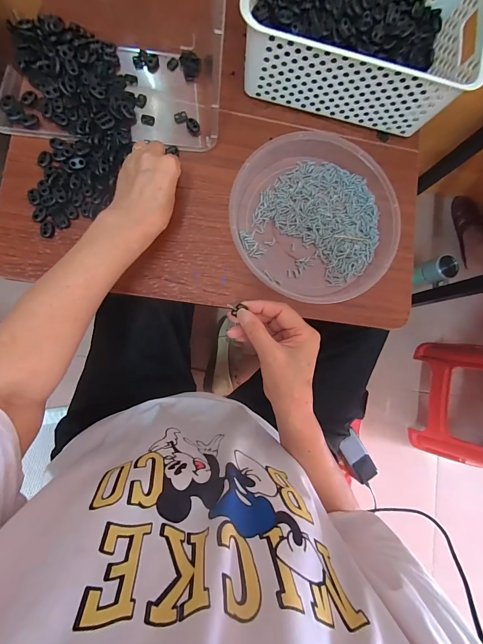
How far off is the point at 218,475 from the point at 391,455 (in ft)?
3.023

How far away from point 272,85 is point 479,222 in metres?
1.029

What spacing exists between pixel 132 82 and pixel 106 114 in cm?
7.5

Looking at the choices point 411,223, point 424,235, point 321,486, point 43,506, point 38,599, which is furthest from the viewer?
point 424,235

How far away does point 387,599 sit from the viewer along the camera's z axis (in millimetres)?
226

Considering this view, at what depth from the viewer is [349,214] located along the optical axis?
18.13 inches

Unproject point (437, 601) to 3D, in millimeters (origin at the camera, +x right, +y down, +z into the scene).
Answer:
(146, 209, 234)

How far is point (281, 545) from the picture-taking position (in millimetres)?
225

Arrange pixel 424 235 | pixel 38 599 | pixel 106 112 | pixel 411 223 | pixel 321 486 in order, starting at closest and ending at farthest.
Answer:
1. pixel 38 599
2. pixel 321 486
3. pixel 106 112
4. pixel 411 223
5. pixel 424 235

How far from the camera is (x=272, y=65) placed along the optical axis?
398 mm

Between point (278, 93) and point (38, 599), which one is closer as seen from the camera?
point (38, 599)

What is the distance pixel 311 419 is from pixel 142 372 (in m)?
0.275

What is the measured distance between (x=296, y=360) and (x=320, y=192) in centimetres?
27.8

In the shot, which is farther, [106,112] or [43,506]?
[106,112]

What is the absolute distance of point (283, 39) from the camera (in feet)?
1.189

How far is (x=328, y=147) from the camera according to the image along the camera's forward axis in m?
0.452

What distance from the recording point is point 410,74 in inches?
14.89

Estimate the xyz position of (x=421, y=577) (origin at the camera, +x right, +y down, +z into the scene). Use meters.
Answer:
(0.143, 0.203, 0.248)

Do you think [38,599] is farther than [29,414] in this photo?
No

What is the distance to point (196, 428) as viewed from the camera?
391 mm

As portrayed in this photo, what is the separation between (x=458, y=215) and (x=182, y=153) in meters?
1.105

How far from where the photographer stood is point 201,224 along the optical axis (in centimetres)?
44.1

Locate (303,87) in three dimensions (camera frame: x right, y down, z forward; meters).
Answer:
(0.085, -0.320, 0.426)
